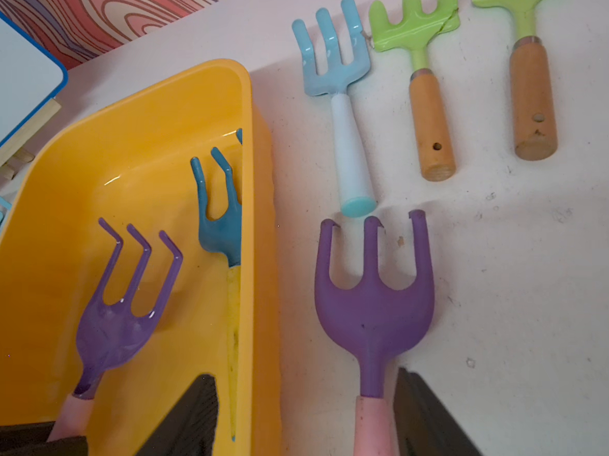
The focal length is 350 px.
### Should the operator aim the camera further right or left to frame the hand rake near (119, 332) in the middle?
Left.

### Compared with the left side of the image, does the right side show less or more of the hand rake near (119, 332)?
Less.

